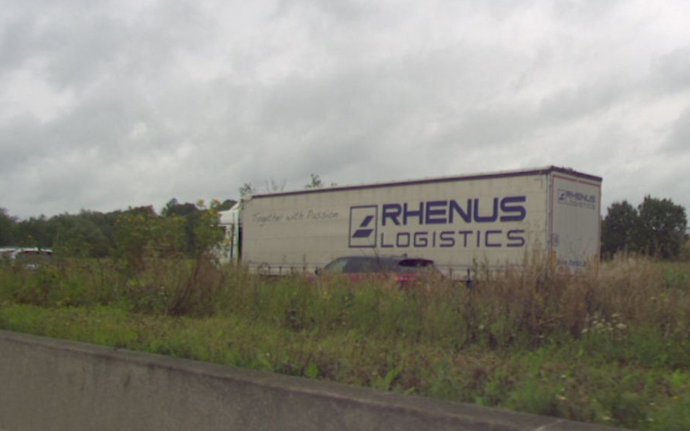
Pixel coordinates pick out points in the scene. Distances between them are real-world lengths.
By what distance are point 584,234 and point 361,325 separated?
1343 centimetres

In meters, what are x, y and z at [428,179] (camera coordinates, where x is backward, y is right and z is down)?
(-22.06, 2.43, -1.02)

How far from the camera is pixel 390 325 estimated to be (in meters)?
5.79

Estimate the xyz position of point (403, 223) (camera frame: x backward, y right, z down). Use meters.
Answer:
(-22.71, 1.78, 0.24)

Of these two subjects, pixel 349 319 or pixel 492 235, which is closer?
pixel 349 319

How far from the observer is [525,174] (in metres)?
19.5

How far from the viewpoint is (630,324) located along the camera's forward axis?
439 cm

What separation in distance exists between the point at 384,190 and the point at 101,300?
48.9ft

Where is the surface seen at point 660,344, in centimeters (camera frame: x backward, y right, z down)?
(-398, 172, 68)

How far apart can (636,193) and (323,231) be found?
10.5 metres

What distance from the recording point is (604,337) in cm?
447

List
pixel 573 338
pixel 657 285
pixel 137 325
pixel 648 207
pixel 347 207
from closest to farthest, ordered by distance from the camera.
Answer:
pixel 657 285, pixel 573 338, pixel 137 325, pixel 648 207, pixel 347 207

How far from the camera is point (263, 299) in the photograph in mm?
6723

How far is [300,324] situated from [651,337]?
3.02 m

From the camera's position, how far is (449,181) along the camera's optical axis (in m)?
21.6

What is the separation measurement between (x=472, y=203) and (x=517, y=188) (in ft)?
5.16

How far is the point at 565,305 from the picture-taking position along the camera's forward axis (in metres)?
5.10

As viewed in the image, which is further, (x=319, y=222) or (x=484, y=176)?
(x=319, y=222)

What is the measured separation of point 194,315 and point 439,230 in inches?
588

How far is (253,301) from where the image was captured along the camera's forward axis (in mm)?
6876

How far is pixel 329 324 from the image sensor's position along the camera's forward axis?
6.05 m

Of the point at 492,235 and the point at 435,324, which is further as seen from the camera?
the point at 492,235

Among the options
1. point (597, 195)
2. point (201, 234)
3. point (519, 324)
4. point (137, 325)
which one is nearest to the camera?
point (519, 324)
